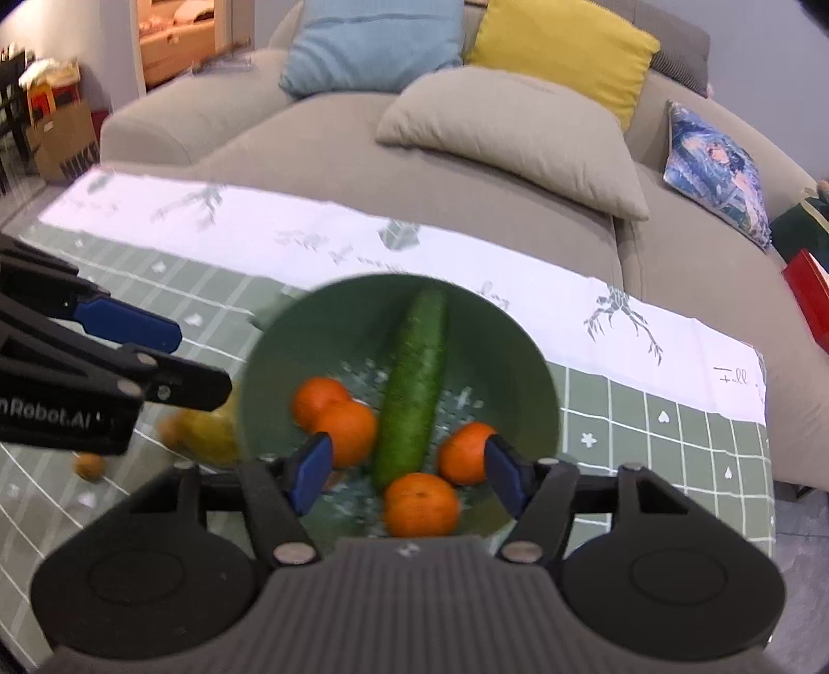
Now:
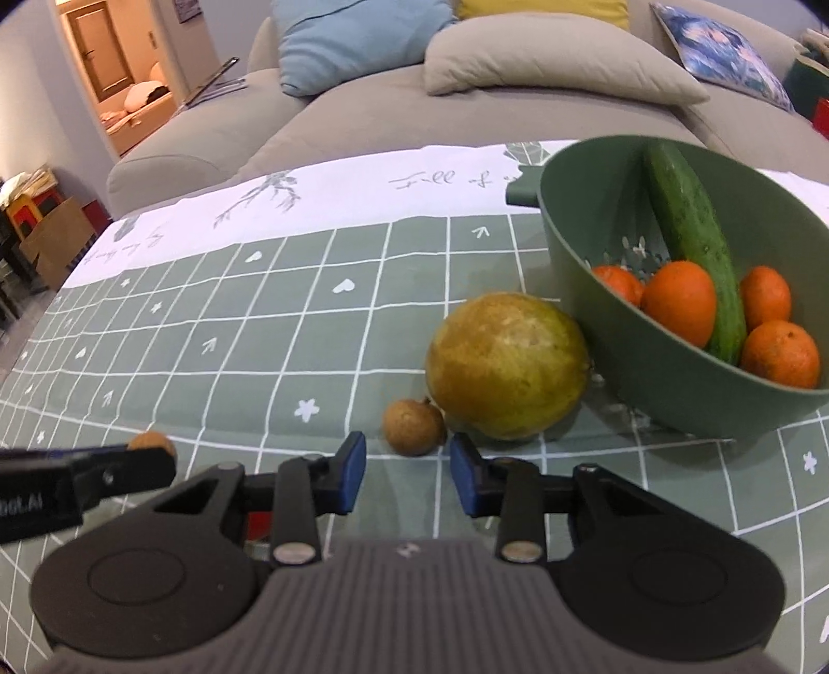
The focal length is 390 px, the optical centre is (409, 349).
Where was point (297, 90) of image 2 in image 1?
[290, 86]
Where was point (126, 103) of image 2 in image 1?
[176, 14]
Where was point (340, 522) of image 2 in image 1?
[127, 471]
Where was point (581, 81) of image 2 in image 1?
[515, 169]
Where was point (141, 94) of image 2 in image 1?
[192, 10]
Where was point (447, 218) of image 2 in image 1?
[286, 286]
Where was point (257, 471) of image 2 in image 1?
hidden
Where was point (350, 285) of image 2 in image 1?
[198, 321]
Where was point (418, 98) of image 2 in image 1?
[366, 141]
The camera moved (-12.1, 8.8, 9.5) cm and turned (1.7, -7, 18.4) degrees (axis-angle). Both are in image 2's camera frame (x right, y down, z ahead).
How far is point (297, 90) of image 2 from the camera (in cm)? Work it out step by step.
Match in image 1: (290, 86)
Lens distortion: too large to triangulate
Depth ≈ 72.8 cm
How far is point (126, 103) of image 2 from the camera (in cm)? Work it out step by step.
Match in image 1: (176, 14)
Lens distortion: too large to triangulate
Depth ≈ 296.5 cm
